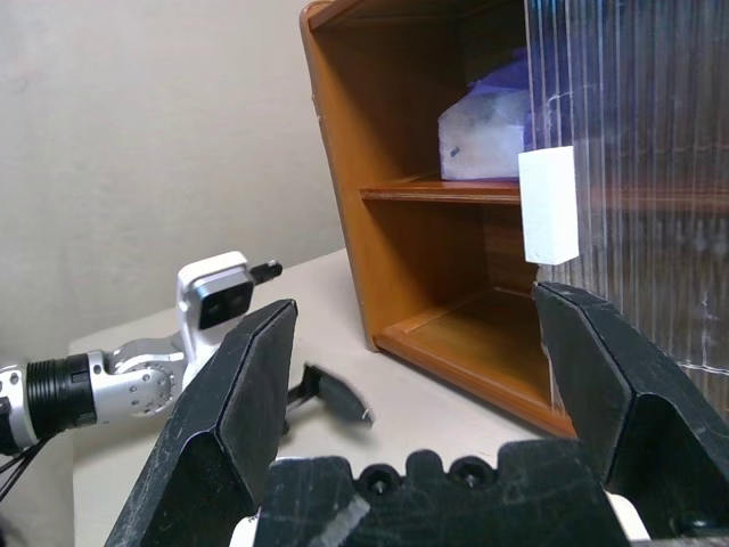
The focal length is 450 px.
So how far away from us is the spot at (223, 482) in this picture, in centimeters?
I'd say 7.1 centimeters.
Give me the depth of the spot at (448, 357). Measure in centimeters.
36.8 centimeters, roughly.
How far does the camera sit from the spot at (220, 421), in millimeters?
69 millimeters.
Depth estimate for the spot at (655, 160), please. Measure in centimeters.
The depth is 19.2 centimeters.
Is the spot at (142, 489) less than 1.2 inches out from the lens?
no
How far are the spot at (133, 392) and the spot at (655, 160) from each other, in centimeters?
That's roughly 34.1 centimeters.
